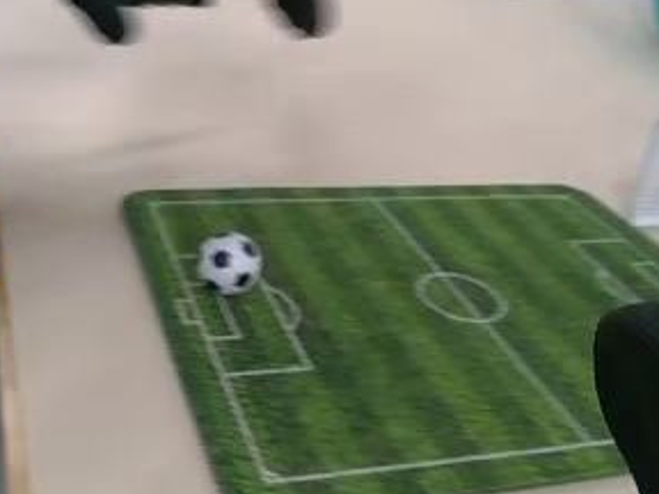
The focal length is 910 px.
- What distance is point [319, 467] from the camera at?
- 247 millimeters
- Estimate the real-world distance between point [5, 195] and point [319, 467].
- 194 millimeters
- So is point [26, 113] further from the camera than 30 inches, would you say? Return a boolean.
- False
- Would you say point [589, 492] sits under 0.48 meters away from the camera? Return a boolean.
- True
